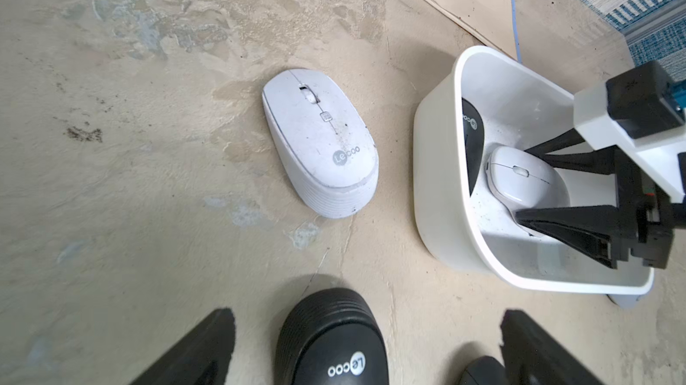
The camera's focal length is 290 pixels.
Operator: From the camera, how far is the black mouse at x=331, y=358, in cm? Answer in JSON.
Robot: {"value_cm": 13.9}
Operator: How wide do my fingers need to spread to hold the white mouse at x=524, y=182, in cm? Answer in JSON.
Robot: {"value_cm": 5.2}
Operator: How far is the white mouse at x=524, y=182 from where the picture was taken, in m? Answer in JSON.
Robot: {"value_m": 0.271}
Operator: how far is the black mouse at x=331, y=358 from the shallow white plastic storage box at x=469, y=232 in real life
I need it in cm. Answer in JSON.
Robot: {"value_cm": 9.3}
